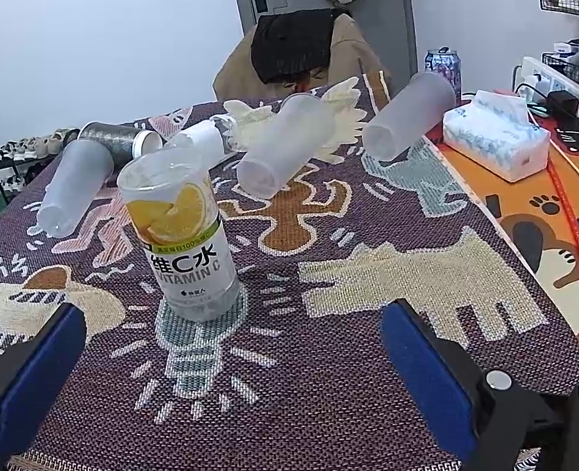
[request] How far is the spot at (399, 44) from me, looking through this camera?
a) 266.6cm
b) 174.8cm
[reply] b)
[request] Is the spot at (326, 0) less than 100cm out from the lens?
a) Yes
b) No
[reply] b)
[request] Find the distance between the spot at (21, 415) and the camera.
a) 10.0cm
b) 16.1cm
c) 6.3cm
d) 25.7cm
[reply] c)
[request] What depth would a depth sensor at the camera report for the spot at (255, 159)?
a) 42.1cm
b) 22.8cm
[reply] a)
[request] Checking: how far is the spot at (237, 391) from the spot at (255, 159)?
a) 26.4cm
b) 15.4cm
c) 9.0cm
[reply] a)
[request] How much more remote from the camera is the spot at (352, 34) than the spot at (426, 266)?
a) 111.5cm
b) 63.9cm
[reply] b)
